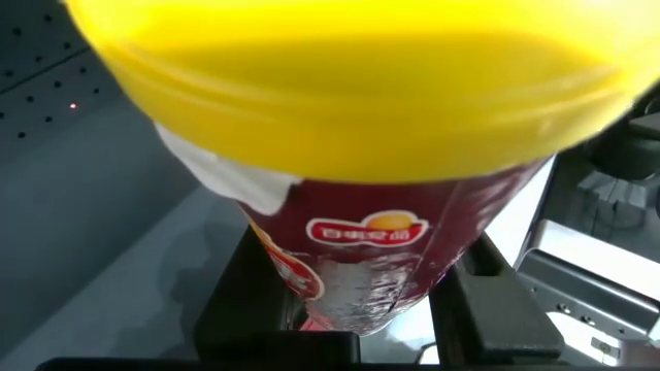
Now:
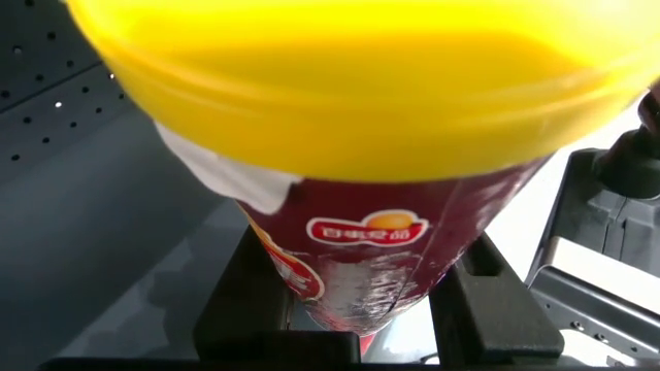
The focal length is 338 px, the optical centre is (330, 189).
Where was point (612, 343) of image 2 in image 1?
[598, 325]
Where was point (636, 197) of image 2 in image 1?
[628, 178]
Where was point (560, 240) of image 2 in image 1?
[548, 223]
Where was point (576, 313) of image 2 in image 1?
[563, 296]
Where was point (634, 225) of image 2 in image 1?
[625, 206]
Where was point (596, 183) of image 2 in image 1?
[587, 165]
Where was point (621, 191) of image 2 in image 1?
[612, 172]
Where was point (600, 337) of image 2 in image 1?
[587, 319]
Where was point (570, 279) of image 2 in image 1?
[557, 262]
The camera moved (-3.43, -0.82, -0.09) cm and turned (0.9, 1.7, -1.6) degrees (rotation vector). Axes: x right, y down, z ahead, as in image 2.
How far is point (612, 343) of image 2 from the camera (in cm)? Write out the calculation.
Same point in image 1: (598, 325)
Lens distortion: small
With the camera's turn undone = (598, 325) rotated by (-0.9, -1.7, 1.6) degrees = (580, 335)
Disparity in x = 580 − 612 = -32 px
Pixels from centre = 580 − 330 = 250 px
Depth = (focal length × move right − pixels from centre × move ahead) ÷ disparity = (338 × (-3.43) − 250 × (-0.09)) ÷ (-32) = (-1159.34 − (-22.5)) ÷ (-32) = -1136.84 ÷ (-32) = 35.5 cm
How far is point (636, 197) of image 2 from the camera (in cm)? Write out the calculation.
Same point in image 1: (628, 178)
Lens distortion: small
With the camera's turn undone = (628, 178) rotated by (-0.9, -1.7, 1.6) degrees = (611, 191)
Disparity in x = 611 − 636 = -25 px
Pixels from centre = 611 − 330 = 281 px
Depth = (focal length × move right − pixels from centre × move ahead) ÷ disparity = (338 × (-3.43) − 281 × (-0.09)) ÷ (-25) = (-1159.34 − (-25.29)) ÷ (-25) = -1134.05 ÷ (-25) = 45.4 cm
